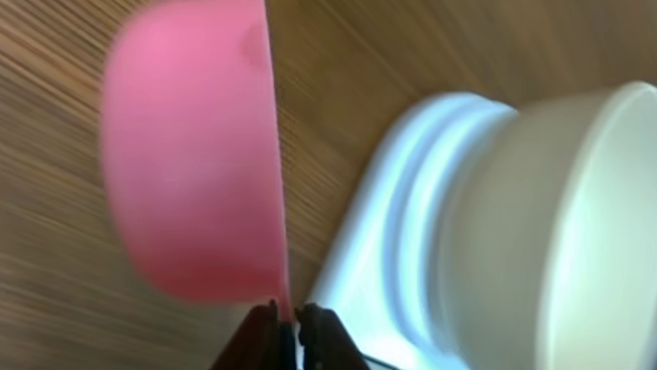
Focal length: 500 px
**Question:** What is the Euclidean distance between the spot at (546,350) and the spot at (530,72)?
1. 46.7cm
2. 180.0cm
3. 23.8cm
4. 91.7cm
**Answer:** 3

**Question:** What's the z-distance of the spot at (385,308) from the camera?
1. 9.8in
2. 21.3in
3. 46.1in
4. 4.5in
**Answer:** 1

